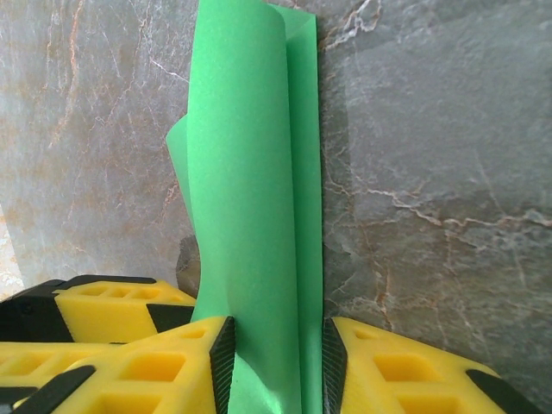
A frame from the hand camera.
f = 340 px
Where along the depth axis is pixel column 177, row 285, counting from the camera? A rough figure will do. Approx. 0.15 m.
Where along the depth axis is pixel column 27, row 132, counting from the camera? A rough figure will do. Approx. 0.29 m.
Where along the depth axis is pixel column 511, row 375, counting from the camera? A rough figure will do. Approx. 0.06 m.
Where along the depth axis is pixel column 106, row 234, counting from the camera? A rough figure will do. Approx. 0.20 m.
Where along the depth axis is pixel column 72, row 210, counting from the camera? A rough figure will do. Approx. 0.24 m.
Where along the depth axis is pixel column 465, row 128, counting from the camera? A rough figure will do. Approx. 0.06 m.
